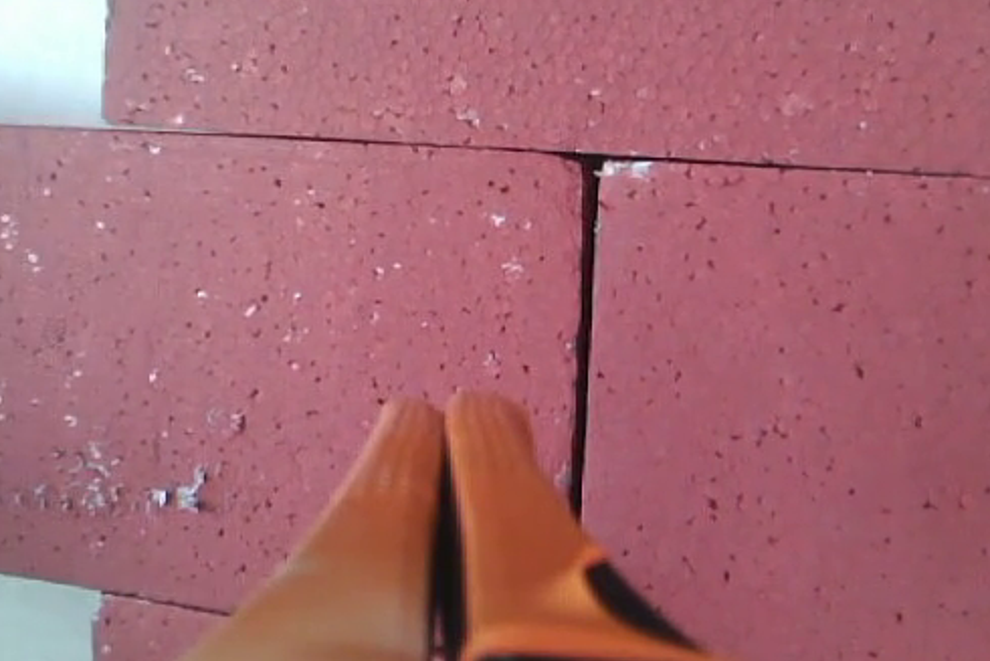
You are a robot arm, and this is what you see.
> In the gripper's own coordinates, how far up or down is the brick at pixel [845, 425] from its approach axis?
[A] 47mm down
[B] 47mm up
A
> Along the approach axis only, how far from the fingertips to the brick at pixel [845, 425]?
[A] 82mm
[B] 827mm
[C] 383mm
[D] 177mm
A
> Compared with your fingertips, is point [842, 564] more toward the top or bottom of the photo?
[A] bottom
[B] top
A
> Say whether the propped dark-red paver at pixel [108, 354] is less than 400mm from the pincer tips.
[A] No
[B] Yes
B
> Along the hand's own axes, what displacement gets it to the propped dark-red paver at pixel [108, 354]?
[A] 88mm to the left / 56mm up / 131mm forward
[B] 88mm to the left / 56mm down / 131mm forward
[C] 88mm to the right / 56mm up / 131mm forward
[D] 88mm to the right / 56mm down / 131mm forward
B
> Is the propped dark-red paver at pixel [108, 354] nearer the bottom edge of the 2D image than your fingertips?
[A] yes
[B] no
B
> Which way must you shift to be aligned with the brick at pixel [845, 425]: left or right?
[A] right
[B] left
A
